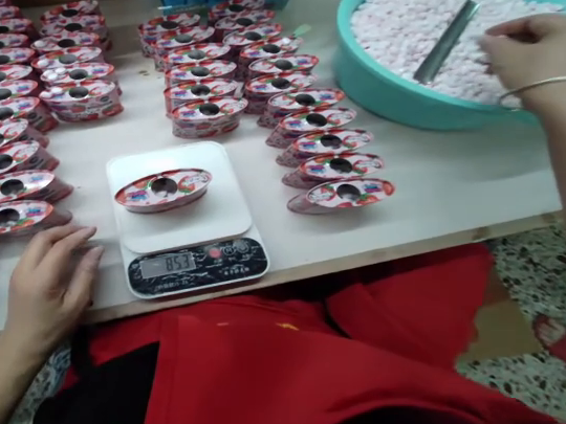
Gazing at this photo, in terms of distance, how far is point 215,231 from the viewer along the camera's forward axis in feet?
1.151

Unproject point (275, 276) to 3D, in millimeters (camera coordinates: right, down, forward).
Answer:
(-14, 86, 396)

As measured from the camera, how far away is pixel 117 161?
0.338 m

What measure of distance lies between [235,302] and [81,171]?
26.2 cm

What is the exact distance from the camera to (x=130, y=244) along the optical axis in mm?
331

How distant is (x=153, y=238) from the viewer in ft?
1.096

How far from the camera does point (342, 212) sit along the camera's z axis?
1.435 feet

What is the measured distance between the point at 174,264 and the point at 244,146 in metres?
0.204

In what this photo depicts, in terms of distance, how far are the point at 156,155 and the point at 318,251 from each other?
0.228 metres

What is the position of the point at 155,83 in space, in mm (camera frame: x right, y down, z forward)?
(-170, -234, 399)

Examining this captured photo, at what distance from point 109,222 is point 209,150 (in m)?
0.158

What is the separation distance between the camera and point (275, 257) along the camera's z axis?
1.296ft

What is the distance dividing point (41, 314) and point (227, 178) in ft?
0.765

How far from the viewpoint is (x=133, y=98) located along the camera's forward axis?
38.9 cm

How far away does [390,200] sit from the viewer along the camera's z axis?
0.464 meters

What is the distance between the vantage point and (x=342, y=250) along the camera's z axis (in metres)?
0.427

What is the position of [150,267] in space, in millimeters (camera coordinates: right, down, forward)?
(-135, 77, 339)
